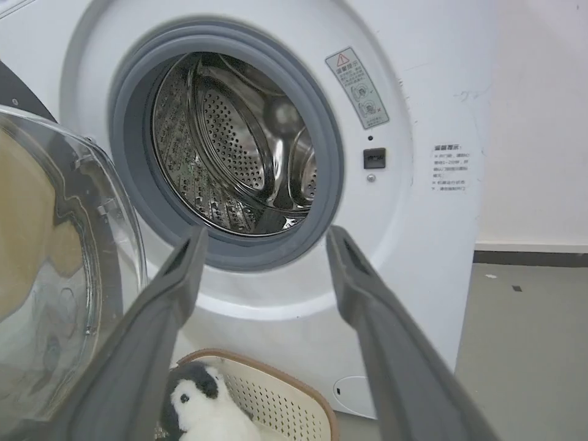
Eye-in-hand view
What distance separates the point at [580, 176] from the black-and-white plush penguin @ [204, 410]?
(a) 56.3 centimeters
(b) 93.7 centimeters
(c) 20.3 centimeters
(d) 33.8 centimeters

b

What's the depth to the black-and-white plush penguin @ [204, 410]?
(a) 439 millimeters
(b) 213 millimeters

a

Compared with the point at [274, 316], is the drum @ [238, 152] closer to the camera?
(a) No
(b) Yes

a

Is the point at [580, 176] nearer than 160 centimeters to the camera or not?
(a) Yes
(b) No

a

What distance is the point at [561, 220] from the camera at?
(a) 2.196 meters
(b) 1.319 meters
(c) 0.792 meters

c

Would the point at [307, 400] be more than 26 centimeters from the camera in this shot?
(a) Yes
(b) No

a

